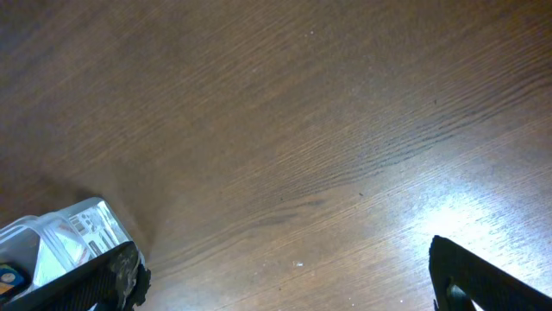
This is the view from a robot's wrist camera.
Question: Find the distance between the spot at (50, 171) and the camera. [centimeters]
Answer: 35.8

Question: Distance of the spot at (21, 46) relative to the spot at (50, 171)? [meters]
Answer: 0.154

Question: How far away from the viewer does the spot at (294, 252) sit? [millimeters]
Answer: 346

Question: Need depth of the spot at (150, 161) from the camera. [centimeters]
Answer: 34.1

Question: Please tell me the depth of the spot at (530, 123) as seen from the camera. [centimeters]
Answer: 29.0

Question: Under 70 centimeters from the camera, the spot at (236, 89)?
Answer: yes

